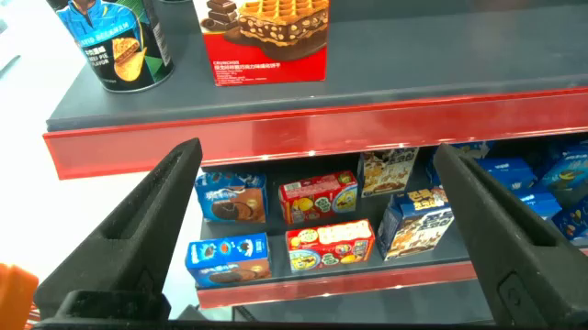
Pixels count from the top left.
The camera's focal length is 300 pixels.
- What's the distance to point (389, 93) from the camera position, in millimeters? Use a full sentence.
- Looking through the camera, point (389, 93) is about 241 mm away.
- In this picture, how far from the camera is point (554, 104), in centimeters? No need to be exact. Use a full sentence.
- Relative to the camera, point (554, 104) sits at a depth of 25 cm.
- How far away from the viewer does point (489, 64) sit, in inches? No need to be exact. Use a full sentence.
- The distance between the lens and point (489, 64) is 11 in.
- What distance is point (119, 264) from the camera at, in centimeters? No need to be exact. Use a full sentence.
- Looking through the camera, point (119, 264) is about 7 cm away.
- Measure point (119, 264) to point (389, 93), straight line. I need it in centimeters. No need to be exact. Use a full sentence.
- Going straight from point (119, 264) to point (389, 93) covers 22 cm.
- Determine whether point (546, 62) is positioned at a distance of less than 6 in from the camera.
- Nope
